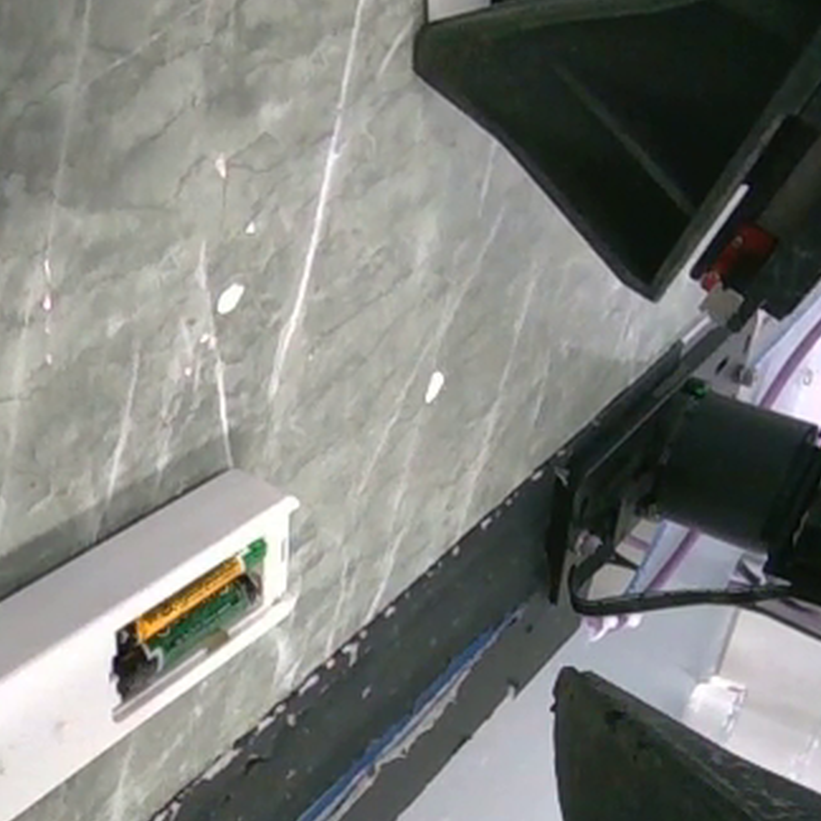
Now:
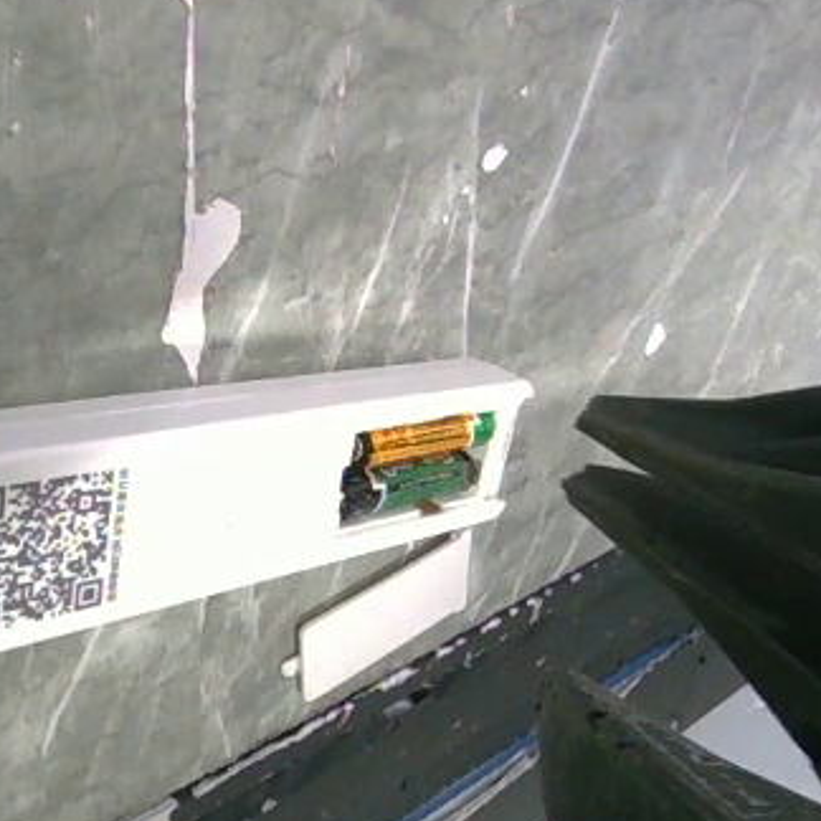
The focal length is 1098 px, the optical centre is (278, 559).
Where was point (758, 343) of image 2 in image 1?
[543, 347]
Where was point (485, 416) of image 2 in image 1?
[254, 544]
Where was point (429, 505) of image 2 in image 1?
[215, 637]
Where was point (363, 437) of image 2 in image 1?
[126, 628]
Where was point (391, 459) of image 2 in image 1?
[161, 626]
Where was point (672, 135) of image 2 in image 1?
[420, 206]
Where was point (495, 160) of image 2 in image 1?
[231, 300]
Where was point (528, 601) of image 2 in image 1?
[343, 650]
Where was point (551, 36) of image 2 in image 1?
[270, 169]
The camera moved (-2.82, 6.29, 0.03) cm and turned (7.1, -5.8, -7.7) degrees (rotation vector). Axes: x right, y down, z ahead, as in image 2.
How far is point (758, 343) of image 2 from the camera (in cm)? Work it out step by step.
Same point in image 1: (543, 347)
Lens distortion: small
With the camera's turn undone = (543, 347) rotated by (-7.1, 5.8, 7.7) degrees = (677, 526)
Parallax in y = 526 - 343 = 183 px
Pixels from centre = 526 - 559 = -33 px
Depth = (focal length × move down - pixels from centre × move ahead) / parallax = (1098 × 6.29 - (-33) × 0.03) / 183 = (6906.42 - (-0.99)) / 183 = 6907.41 / 183 = 37.7 cm
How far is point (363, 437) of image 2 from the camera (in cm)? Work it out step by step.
Same point in image 1: (126, 628)
Lens distortion: small
With the camera's turn undone = (126, 628) rotated by (-7.1, 5.8, 7.7) degrees = (219, 751)
Parallax in y = 751 - 437 = 314 px
Pixels from centre = 751 - 559 = 192 px
Depth = (focal length × move down - pixels from centre × move ahead) / parallax = (1098 × 6.29 - 192 × 0.03) / 314 = (6906.42 - 5.76) / 314 = 6900.66 / 314 = 22.0 cm
